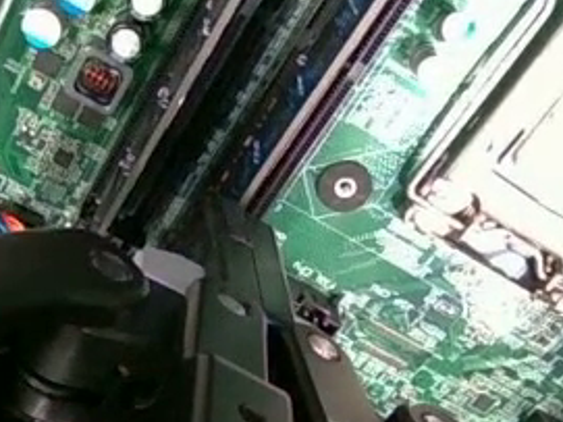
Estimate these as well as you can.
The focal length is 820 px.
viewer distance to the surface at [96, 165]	18 centimeters
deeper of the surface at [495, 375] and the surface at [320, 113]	the surface at [495, 375]
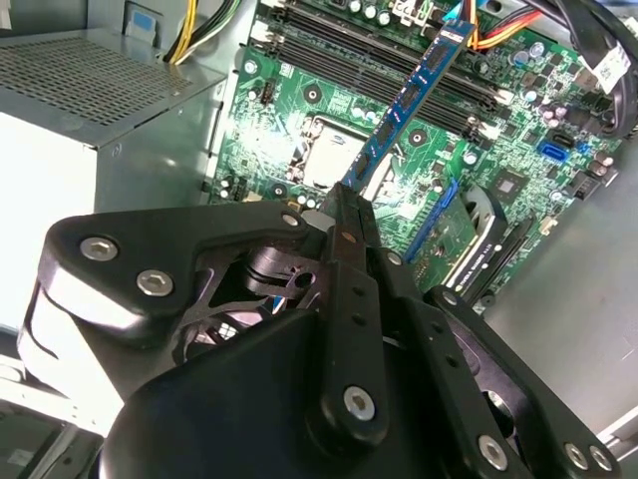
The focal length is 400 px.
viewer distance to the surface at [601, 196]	25 centimeters
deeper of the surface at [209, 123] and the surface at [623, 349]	the surface at [209, 123]
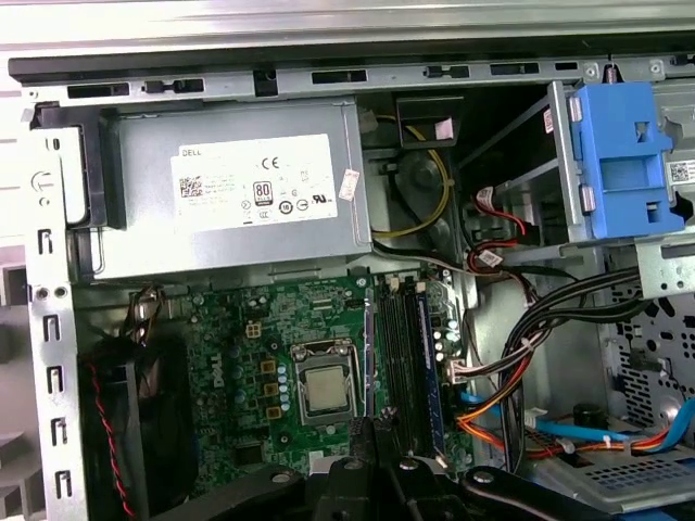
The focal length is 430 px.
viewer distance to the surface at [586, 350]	40 centimeters
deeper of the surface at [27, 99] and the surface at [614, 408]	the surface at [614, 408]
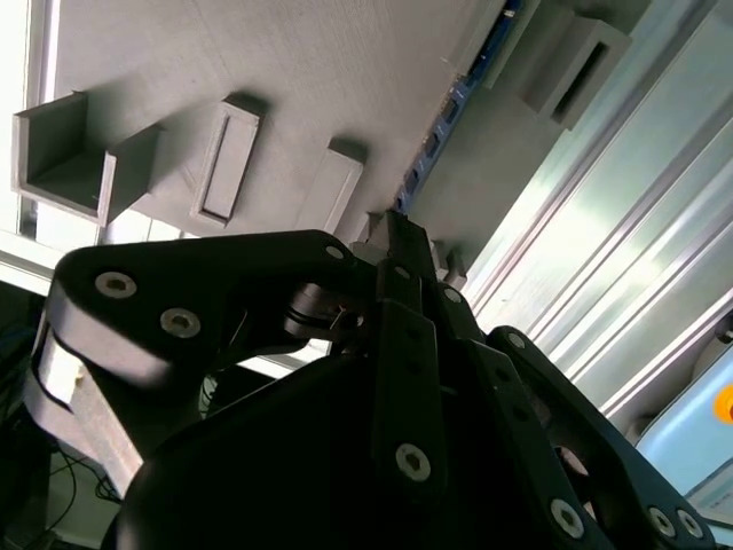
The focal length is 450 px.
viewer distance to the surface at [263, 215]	22 centimeters
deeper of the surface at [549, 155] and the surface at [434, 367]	the surface at [549, 155]
